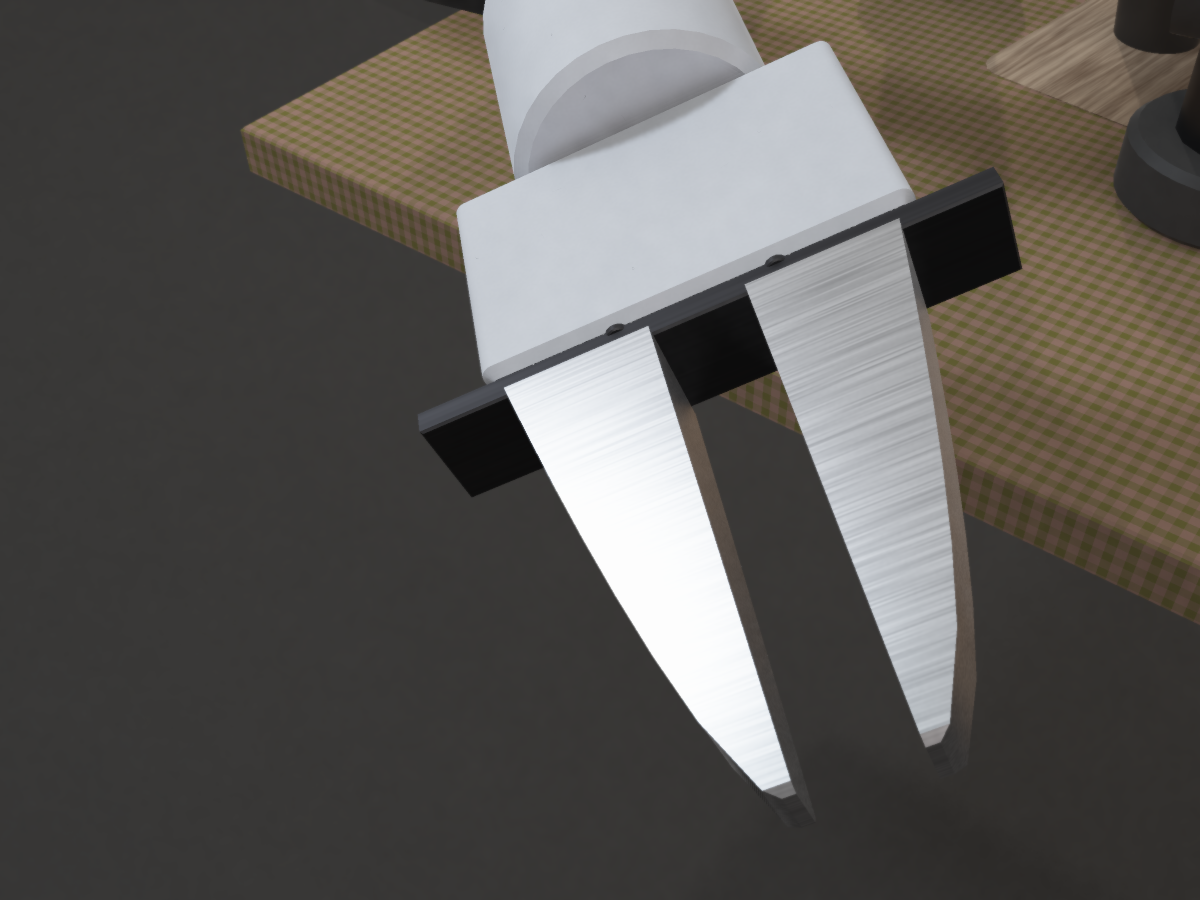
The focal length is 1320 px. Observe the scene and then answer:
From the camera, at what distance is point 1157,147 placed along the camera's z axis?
0.607 metres

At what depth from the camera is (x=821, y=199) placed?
259 millimetres

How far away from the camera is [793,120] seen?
0.908ft

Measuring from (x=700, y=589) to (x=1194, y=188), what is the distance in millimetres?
468

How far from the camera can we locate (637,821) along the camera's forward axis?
3.899 feet

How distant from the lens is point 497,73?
0.327m

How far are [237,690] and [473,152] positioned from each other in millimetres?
788

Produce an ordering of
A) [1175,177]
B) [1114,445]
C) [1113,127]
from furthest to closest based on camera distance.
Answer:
[1113,127]
[1175,177]
[1114,445]

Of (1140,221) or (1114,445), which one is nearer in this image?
(1114,445)

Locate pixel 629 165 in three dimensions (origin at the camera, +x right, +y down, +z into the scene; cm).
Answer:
(0.6, -6.2, 28.9)

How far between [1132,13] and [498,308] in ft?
1.971

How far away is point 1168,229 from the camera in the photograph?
0.608 m

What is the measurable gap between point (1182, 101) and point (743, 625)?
53.3 centimetres

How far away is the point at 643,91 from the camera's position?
294mm

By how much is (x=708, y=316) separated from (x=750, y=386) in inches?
12.43

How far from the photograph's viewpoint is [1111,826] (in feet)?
3.849

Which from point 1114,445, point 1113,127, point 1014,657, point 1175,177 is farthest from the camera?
point 1014,657

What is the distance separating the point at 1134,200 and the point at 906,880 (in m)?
0.715

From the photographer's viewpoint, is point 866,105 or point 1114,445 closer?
point 1114,445

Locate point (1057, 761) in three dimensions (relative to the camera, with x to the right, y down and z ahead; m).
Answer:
(0.424, 0.288, 1.223)

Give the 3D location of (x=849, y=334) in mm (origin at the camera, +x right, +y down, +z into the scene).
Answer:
(45, -21, 236)

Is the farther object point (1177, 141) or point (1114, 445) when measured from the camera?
point (1177, 141)

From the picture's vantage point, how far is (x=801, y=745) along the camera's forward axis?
1.242 meters
